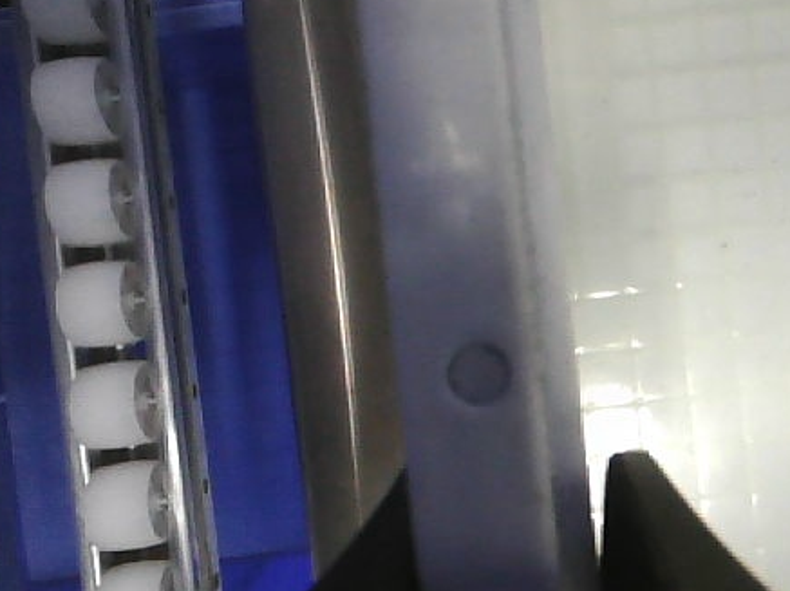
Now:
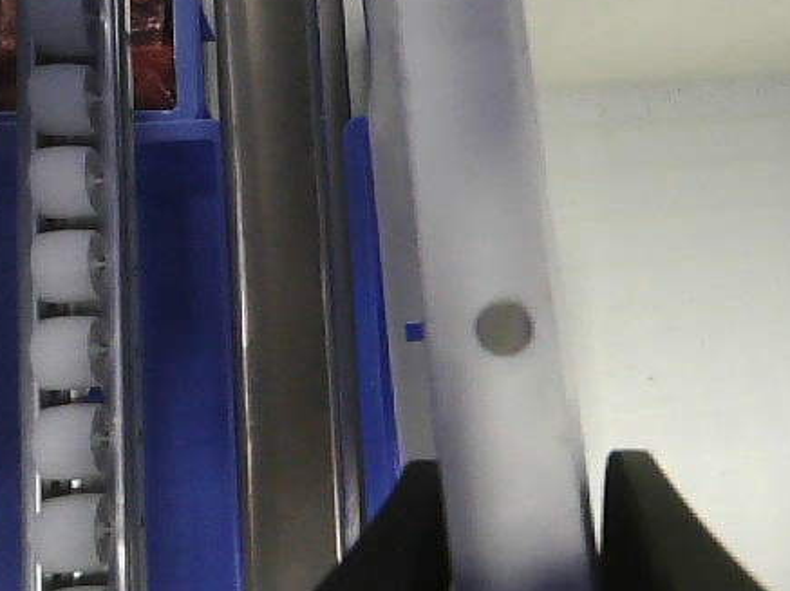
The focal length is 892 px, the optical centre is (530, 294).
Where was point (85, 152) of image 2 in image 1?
[95, 64]
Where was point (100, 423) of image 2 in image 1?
[145, 384]
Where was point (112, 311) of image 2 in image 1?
[146, 254]
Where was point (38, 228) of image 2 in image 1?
[51, 159]
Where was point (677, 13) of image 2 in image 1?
out of view
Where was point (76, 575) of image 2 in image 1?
[135, 551]
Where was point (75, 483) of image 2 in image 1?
[127, 447]
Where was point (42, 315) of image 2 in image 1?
[67, 262]
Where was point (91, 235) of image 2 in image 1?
[112, 164]
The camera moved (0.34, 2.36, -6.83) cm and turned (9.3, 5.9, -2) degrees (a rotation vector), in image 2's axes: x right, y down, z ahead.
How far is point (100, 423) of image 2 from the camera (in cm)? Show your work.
In image 1: (145, 384)
Lens distortion: small
With the camera's turn undone = (145, 384) rotated by (-9.3, -5.9, 2) degrees = (11, 527)
Parallax in y = 527 − 423 = 104 px
Pixels from centre = 527 − 294 = 233 px
Depth = (focal length × move down − pixels from centre × move ahead) ÷ parallax = (892 × 2.36 − 233 × (-6.83)) ÷ 104 = (2105.12 − (-1591.39)) ÷ 104 = 3696.51 ÷ 104 = 35.5 cm
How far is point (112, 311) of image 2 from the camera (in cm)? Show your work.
In image 1: (146, 254)
Lens distortion: small
With the camera's turn undone = (146, 254) rotated by (-9.3, -5.9, 2) degrees = (28, 385)
Parallax in x = 28 − 112 = -84 px
Pixels from centre = 28 − 530 = -502 px
Depth = (focal length × move right − pixels from centre × move ahead) ÷ parallax = (892 × 0.34 − (-502) × (-6.83)) ÷ (-84) = (303.28 − 3428.66) ÷ (-84) = -3125.38 ÷ (-84) = 37.2 cm
